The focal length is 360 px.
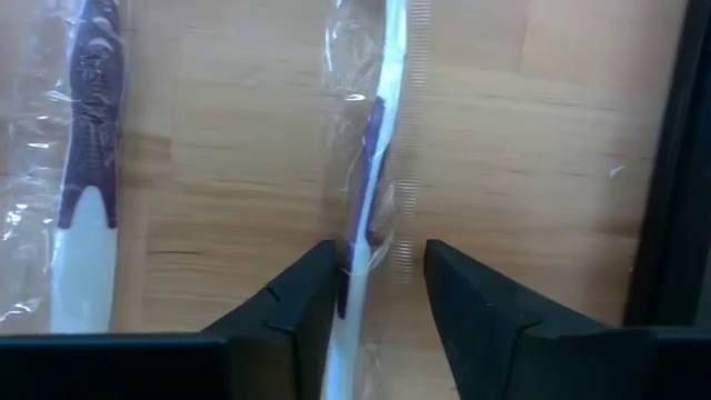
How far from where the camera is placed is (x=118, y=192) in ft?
0.33

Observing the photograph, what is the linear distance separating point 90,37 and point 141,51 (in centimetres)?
1.2

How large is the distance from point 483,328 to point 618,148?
0.263ft

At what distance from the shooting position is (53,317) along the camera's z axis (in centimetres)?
10.0

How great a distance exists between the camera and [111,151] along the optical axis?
97 millimetres

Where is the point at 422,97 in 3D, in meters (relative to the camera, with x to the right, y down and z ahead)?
(0.020, -0.029, 0.104)

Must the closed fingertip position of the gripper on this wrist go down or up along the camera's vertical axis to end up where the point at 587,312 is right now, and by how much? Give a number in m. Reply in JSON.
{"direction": "down", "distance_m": 0.019}

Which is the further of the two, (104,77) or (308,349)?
(104,77)

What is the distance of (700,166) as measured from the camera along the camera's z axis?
101 mm

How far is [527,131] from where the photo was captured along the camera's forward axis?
0.11 metres

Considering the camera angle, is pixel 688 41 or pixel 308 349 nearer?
pixel 308 349

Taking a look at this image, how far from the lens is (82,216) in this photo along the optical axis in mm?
96

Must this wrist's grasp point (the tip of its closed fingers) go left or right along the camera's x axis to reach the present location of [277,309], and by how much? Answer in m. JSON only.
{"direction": "left", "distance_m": 0.024}

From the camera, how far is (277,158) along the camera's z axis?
0.337ft

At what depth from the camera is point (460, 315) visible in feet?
0.26

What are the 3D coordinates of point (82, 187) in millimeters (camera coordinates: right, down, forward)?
(-72, -3, 96)

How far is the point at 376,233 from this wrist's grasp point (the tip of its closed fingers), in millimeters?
9

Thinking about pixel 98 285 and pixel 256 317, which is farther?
pixel 98 285

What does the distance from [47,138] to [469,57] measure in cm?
11.8

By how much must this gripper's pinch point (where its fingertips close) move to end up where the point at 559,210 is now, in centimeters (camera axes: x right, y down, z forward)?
(5.3, -1.4, 0.2)

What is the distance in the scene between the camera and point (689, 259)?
0.10 metres

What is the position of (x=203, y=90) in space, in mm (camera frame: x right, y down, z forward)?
(-41, -29, 99)

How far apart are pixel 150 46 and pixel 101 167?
3.5 centimetres

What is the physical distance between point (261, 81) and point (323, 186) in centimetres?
3.4
